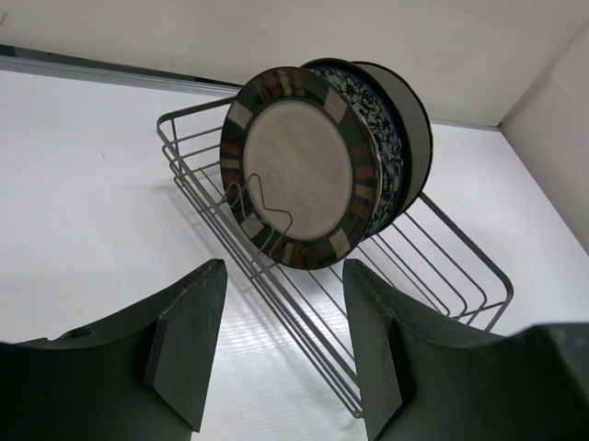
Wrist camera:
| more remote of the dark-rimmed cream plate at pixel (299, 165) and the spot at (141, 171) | The spot at (141, 171). |
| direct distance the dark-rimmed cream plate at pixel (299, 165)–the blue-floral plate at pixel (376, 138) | 88 millimeters. |
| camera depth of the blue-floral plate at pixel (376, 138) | 367 millimeters. |
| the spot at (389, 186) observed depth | 383 millimeters. |
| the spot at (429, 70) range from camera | 738 millimeters. |
